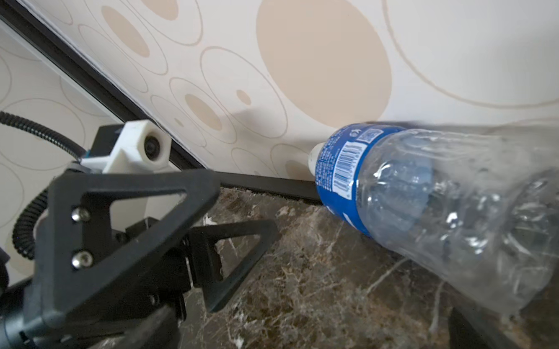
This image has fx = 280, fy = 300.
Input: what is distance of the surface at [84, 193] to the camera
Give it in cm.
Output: 15.1cm
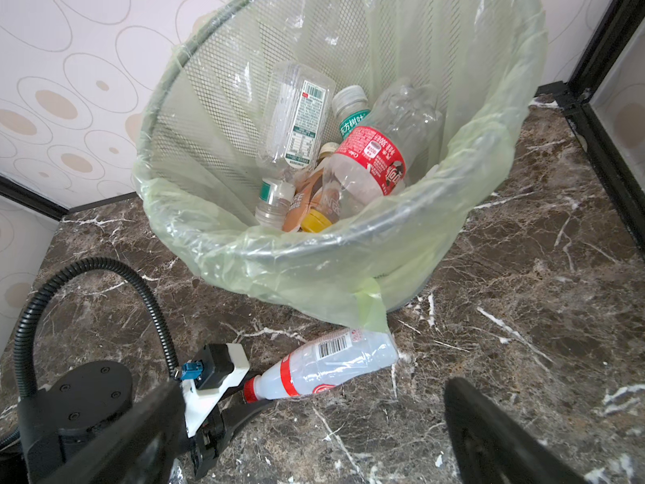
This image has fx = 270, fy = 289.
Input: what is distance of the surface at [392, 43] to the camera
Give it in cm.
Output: 24.9cm
